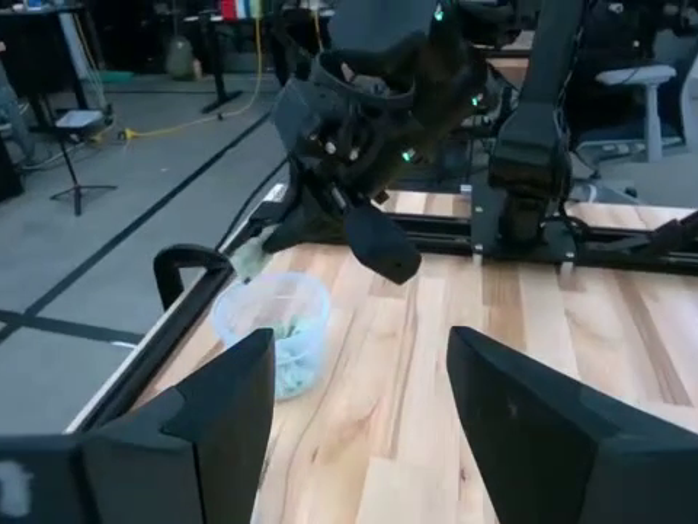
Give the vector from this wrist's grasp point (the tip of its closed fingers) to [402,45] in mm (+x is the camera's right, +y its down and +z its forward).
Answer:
(25, -139, 151)

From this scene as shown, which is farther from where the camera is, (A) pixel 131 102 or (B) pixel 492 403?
(A) pixel 131 102

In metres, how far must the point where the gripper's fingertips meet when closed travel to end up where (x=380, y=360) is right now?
0.374

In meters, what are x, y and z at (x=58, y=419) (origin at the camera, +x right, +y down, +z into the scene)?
(-0.924, 0.503, 1.436)

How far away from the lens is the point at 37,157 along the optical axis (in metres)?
3.339

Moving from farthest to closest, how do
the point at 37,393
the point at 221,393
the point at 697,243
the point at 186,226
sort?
the point at 186,226 → the point at 37,393 → the point at 697,243 → the point at 221,393

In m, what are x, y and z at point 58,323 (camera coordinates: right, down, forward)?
(-1.169, 0.249, 1.823)

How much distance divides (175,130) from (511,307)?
392.9cm

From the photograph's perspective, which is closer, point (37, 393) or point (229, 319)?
point (229, 319)

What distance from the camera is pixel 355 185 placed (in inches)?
13.18

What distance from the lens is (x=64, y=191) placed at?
9.636ft

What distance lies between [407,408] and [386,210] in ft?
1.231

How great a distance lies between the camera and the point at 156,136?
382.4 cm

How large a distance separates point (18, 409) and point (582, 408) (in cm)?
184.9

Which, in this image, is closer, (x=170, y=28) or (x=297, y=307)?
(x=297, y=307)

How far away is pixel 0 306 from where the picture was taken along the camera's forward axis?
1935 mm

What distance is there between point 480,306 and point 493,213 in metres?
0.180

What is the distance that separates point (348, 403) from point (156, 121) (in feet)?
13.913

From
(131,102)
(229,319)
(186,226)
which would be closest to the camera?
(229,319)

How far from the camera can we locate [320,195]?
1.121 ft

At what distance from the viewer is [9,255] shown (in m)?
2.284

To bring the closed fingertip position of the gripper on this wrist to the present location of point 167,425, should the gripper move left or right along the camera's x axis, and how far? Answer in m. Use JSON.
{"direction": "left", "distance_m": 0.028}

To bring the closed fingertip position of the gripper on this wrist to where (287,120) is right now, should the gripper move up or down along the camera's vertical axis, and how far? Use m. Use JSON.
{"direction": "up", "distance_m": 0.115}

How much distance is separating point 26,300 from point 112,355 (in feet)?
2.095

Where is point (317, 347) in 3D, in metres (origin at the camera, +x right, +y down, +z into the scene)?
(-0.028, 0.076, 0.421)

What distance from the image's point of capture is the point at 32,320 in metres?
1.843

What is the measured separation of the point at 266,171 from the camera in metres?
3.113
